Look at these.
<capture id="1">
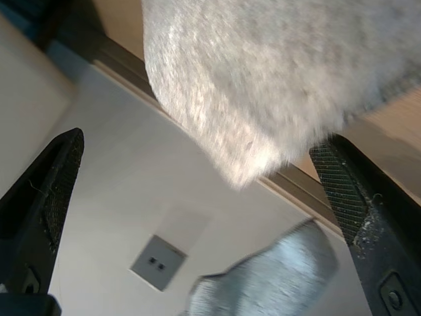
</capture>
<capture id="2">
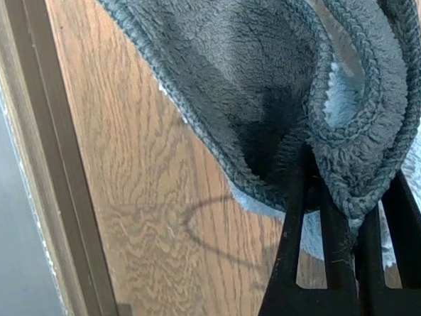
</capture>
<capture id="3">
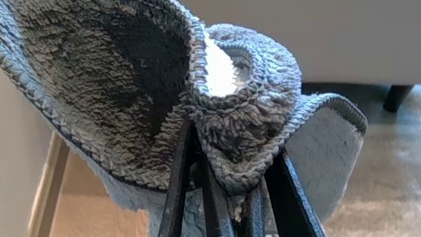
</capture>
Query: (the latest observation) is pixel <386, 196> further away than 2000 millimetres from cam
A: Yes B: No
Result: B: No
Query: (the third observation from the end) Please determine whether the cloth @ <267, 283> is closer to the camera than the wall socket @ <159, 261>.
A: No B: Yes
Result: B: Yes
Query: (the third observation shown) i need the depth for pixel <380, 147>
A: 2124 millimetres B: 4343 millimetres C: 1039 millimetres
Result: C: 1039 millimetres
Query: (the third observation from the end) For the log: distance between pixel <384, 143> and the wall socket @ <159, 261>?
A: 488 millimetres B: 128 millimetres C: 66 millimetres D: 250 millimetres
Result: A: 488 millimetres
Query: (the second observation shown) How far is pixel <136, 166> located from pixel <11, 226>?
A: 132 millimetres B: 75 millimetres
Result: A: 132 millimetres
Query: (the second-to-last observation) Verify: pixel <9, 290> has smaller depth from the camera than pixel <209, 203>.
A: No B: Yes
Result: B: Yes
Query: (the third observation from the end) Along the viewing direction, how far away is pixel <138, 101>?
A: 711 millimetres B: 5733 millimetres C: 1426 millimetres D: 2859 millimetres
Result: A: 711 millimetres
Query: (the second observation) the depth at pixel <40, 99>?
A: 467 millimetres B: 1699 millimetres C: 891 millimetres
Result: A: 467 millimetres
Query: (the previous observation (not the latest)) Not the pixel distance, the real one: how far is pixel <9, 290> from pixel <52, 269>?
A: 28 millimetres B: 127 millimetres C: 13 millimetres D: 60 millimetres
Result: D: 60 millimetres
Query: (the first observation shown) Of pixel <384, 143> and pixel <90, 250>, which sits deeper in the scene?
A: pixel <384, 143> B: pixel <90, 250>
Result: B: pixel <90, 250>
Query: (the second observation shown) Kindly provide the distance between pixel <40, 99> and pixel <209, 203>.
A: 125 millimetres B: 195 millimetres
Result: B: 195 millimetres
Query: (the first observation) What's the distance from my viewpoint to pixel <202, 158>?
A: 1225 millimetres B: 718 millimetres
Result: B: 718 millimetres
